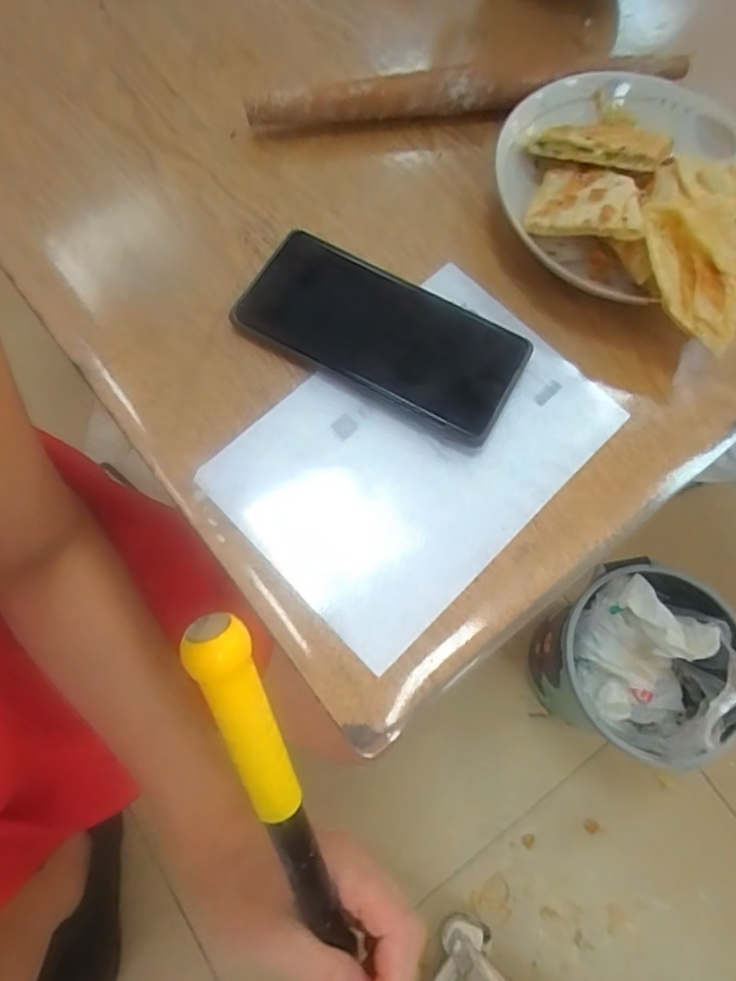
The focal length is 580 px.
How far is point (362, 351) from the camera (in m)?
0.33
